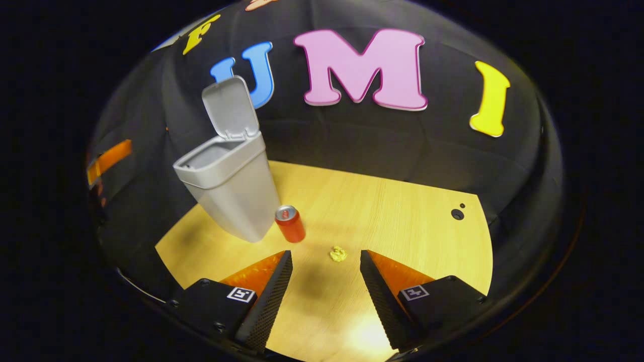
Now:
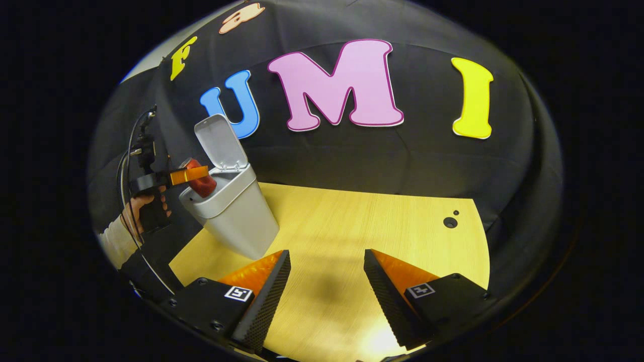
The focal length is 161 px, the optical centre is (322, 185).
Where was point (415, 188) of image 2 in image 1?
[425, 177]
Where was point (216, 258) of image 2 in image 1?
[208, 240]
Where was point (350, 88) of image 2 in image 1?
[378, 69]
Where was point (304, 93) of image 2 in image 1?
[328, 68]
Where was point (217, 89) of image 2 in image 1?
[232, 60]
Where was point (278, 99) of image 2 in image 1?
[299, 72]
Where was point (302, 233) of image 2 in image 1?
[307, 216]
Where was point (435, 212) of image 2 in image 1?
[443, 203]
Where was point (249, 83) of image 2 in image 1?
[269, 55]
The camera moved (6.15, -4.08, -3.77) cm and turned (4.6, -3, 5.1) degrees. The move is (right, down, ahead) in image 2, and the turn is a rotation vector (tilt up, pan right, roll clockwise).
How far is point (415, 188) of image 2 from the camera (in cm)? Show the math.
Same point in image 1: (425, 177)
Lens distortion: too large to triangulate
Depth by eye ≈ 54.0 cm
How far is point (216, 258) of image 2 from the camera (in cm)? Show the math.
Same point in image 1: (208, 240)
Lens distortion: too large to triangulate
Depth by eye ≈ 49.4 cm
